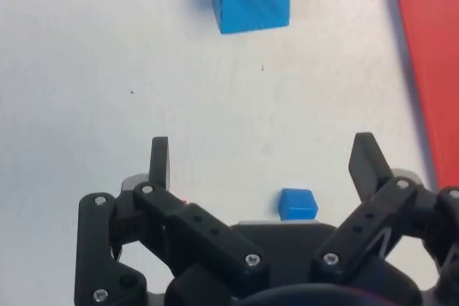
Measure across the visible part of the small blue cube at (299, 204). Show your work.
Actual size ≈ 4.6 cm
Endpoints: (275, 204), (317, 204)
Apparent size = 317 - 275 = 42 px
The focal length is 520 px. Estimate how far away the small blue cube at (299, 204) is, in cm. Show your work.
Depth = focal length * actual size / apparent size = 520 * 4.6 / 42 = 57.0 cm
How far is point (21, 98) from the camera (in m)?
0.456
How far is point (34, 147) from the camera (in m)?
0.491
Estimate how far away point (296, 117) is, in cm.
48.3
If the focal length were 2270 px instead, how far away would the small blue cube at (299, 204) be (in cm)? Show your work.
Depth = focal length * actual size / apparent size = 2270 * 4.6 / 42 = 248.6 cm
